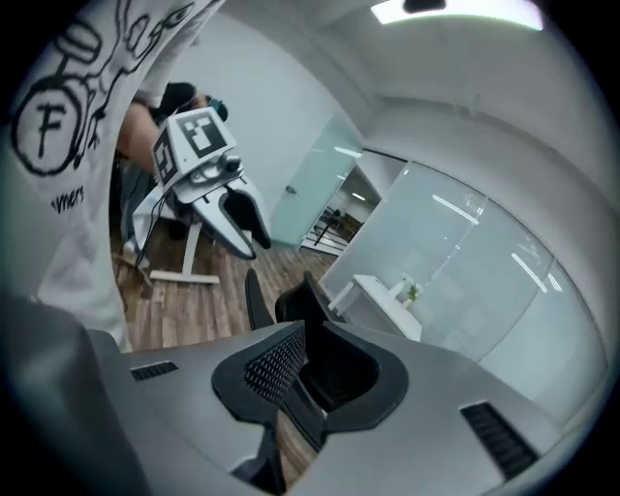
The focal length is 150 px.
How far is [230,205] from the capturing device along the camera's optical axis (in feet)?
0.665

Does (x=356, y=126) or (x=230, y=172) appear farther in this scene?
(x=356, y=126)

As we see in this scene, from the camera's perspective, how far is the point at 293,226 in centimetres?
237.1

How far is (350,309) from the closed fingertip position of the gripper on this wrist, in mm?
1980

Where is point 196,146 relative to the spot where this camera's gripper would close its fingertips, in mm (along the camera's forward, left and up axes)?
(8, 115, 160)

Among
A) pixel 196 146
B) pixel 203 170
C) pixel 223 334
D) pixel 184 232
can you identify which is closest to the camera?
pixel 196 146

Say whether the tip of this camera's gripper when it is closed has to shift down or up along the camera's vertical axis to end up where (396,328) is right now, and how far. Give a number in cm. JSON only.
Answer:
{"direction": "down", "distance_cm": 58.2}

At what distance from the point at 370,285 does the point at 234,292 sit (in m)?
1.273

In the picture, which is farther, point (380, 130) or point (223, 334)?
point (380, 130)

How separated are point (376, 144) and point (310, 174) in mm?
1197

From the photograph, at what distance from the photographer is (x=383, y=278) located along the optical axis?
164.1 cm

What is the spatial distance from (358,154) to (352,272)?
6.249 feet

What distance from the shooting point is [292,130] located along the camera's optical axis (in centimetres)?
146.6

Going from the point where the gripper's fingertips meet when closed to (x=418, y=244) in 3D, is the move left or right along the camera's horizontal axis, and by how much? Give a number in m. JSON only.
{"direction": "right", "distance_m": 1.221}

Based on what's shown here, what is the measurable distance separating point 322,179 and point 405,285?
71.59 inches

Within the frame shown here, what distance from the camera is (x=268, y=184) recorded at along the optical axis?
1.757 meters

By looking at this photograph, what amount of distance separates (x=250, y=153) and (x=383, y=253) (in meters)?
1.965

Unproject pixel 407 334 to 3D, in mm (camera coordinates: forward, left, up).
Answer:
(885, -727, -663)

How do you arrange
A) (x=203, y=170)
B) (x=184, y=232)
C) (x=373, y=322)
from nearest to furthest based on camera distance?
(x=203, y=170), (x=184, y=232), (x=373, y=322)

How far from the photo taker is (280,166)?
5.518ft

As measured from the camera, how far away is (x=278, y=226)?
2.227 metres

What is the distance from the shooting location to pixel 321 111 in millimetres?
1458

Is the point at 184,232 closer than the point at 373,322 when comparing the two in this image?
Yes

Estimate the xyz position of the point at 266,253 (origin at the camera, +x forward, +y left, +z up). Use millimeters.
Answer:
(2049, 629, -96)

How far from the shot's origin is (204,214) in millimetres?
145

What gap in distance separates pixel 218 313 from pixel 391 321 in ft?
4.369

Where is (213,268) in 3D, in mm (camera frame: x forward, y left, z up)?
(1246, 930, -213)
